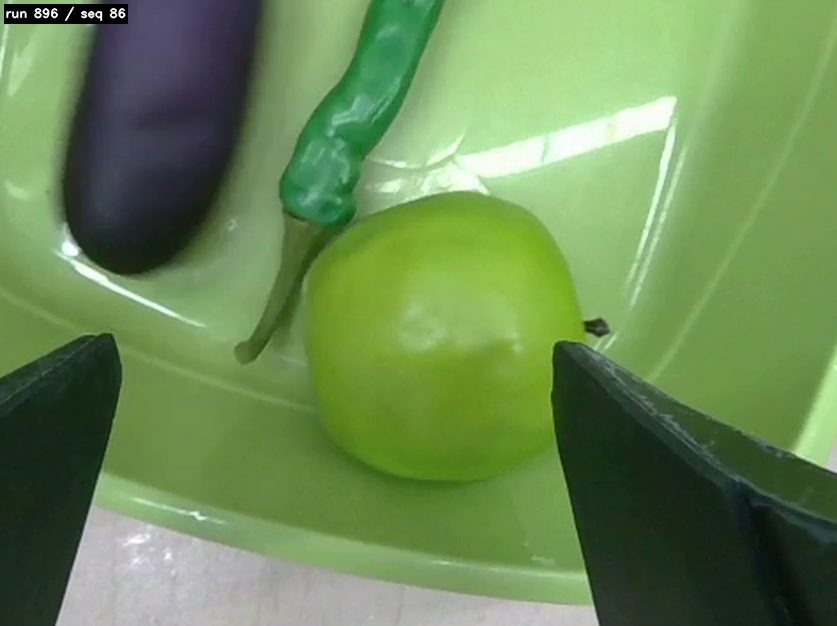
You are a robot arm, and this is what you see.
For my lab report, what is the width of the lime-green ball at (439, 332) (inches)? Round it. 3 inches.
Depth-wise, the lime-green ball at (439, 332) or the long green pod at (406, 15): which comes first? The lime-green ball.
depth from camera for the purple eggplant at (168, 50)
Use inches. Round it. 8 inches.
